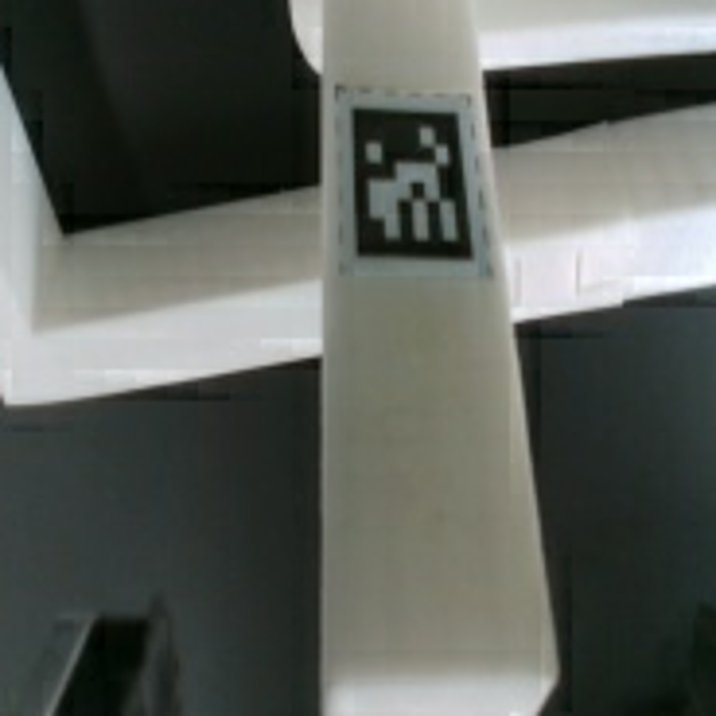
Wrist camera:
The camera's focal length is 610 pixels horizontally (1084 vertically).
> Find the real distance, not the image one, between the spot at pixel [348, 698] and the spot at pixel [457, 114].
Roughly 6.3 cm
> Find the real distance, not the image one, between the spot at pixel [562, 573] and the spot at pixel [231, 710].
Roughly 20.5 cm
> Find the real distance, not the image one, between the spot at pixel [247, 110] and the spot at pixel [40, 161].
Roughly 7.5 cm
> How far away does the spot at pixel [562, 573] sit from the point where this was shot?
Roughly 32.1 cm
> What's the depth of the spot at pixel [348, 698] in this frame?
Roughly 8.0 cm
